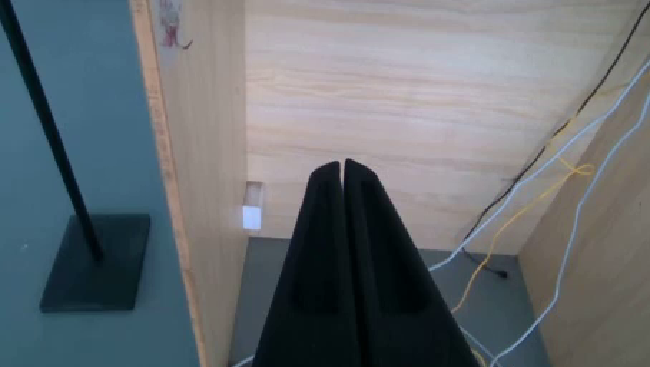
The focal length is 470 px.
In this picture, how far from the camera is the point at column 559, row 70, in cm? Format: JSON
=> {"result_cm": 93.0}
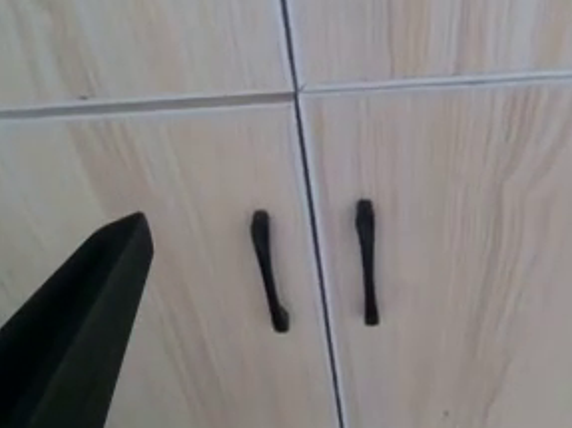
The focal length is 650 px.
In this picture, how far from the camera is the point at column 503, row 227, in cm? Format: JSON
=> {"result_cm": 45.8}
